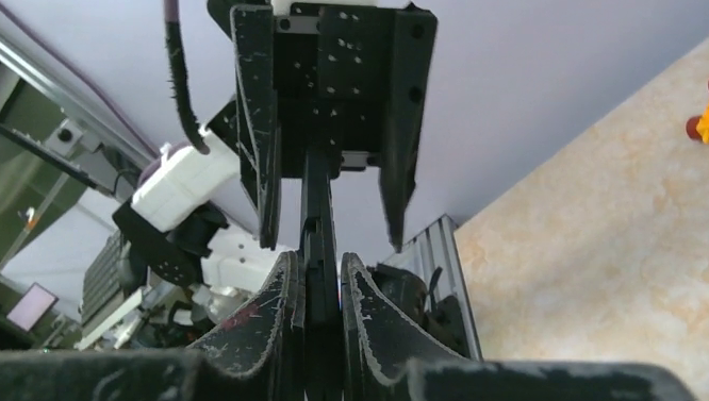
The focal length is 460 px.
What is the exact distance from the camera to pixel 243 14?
0.748 ft

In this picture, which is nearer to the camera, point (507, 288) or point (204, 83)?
point (507, 288)

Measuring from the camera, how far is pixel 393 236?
0.725ft

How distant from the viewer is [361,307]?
96 mm

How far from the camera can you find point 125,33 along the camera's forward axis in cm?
70.6

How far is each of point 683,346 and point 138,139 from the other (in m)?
0.80

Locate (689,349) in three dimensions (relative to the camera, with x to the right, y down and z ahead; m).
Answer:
(0.272, 0.121, 0.380)

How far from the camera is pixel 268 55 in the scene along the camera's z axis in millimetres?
232

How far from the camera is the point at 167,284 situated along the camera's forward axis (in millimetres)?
541

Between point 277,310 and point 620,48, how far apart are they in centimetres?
75.3

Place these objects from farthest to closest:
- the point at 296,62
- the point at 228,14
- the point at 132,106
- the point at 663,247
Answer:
1. the point at 132,106
2. the point at 663,247
3. the point at 228,14
4. the point at 296,62

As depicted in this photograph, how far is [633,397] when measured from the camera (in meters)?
0.03

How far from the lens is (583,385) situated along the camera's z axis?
0.109 feet

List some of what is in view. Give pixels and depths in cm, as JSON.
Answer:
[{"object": "remote", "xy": [317, 206], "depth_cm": 16.6}]

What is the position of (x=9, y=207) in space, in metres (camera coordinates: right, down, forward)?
(-2.508, 0.055, 3.217)

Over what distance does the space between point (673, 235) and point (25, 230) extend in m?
3.92

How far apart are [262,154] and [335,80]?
6.0 cm
